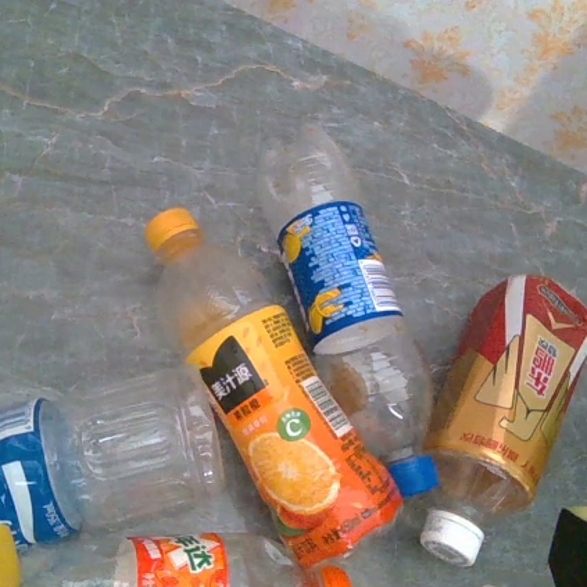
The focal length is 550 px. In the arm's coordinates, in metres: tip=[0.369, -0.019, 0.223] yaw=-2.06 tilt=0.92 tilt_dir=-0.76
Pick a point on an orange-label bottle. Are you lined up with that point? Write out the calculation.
Orange-label bottle: pixel (283, 417)
Where the gripper would land if lowered straight down: (163, 562)
Error right in the picture: about 0.053 m
Error up in the picture: about 0.067 m
Picture right, in the arm's axes = (cos(yaw), sin(yaw)) = (cos(-2.06), sin(-2.06)) = (-0.470, -0.883)
Picture up, in the arm's axes = (-sin(yaw), cos(yaw)) = (0.883, -0.470)
Move = error right * picture right + error up * picture up = 0.053 * (-0.470, -0.883) + 0.067 * (0.883, -0.470) = (0.034, -0.078) m
New position = tip + move = (0.369, -0.019) + (0.034, -0.078) = (0.403, -0.097) m
Length of the move = sqrt(0.034^2 + (-0.078)^2) = 0.085 m
Lined up (within 0.02 m)? 0.085 >= 0.02, so no
